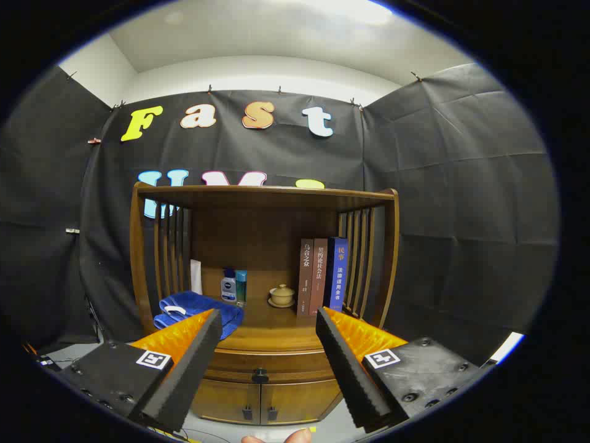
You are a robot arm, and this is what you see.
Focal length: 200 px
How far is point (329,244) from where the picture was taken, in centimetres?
55.6 cm

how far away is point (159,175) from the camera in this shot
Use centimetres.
92.1 cm

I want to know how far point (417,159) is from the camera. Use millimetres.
877 mm

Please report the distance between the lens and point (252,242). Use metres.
0.668 m

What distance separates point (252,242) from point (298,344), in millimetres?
409 mm

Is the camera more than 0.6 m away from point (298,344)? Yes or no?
no

